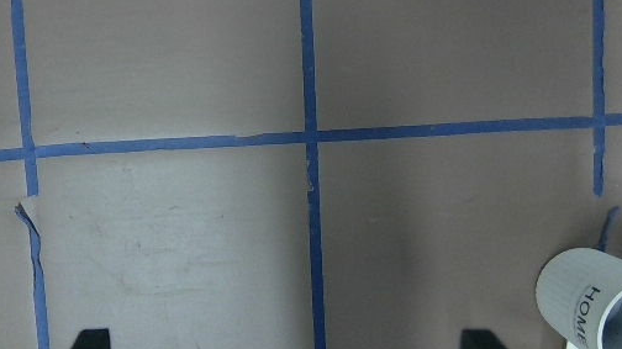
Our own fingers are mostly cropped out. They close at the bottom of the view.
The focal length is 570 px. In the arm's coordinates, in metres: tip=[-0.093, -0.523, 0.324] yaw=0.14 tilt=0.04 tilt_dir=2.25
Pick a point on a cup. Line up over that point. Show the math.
Cup: at (583, 284)
Going straight down, the gripper lands at: (260, 179)
Offset right in the image ≈ 0.248 m
Offset up in the image ≈ -0.076 m
Image right, in the arm's axes = (cos(yaw), sin(yaw)) = (cos(0.14), sin(0.14)) = (0.990, 0.140)
Image up, in the arm's axes = (-sin(yaw), cos(yaw)) = (-0.140, 0.990)
Move = offset right × image right + offset up × image up = 0.248 × (0.990, 0.140) + (-0.076) × (-0.140, 0.990) = (0.256, -0.041) m
New position = tip + move = (-0.093, -0.523) + (0.256, -0.041) = (0.163, -0.564) m
Distance to move = √(0.256² + (-0.041)²) = 0.259 m
Lined up before the move (within 0.02 m)? 0.259 ≥ 0.02, so no
